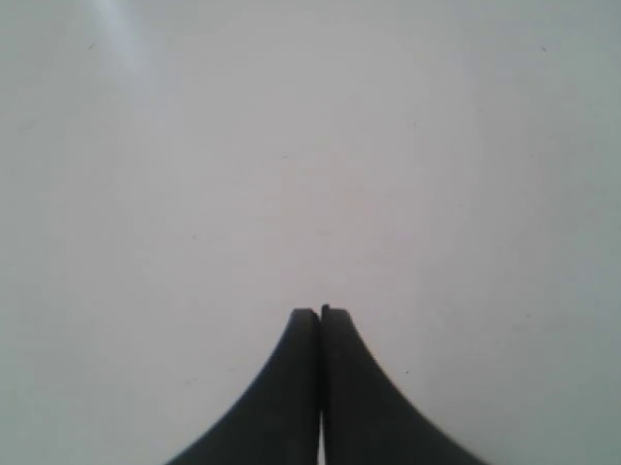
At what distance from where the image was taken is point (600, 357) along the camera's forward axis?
0.214m

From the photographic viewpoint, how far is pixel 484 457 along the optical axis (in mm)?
195

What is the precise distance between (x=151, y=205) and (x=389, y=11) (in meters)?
0.259

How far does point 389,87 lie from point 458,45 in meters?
0.071

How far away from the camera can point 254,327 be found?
0.240 m

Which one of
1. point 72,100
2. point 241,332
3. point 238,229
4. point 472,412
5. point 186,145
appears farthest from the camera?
point 72,100

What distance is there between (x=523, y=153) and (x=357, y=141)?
9.7cm

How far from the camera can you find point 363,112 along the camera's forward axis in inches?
13.17

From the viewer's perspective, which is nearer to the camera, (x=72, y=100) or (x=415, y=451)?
(x=415, y=451)

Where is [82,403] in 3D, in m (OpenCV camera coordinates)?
(-0.099, 0.074, 0.226)

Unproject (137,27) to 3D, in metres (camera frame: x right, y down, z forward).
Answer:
(-0.153, -0.181, 0.444)

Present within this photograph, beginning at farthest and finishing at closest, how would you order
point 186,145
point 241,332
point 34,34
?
point 34,34 → point 186,145 → point 241,332

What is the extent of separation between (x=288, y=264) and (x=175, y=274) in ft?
0.194

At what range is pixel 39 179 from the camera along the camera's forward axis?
32.5 cm

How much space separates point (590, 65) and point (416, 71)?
0.376 ft

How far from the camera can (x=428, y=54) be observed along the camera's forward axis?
0.370 m

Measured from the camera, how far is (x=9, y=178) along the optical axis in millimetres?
329

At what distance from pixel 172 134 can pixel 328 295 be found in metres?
0.170

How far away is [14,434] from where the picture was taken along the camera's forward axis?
8.69 inches

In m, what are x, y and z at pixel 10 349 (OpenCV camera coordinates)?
(-0.143, 0.055, 0.247)

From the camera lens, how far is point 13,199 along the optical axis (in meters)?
0.316

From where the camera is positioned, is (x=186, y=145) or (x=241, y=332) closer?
(x=241, y=332)
